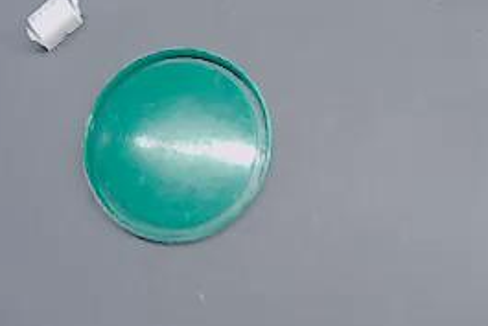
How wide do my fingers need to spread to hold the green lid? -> 8.7 cm
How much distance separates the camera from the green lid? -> 23.3 cm
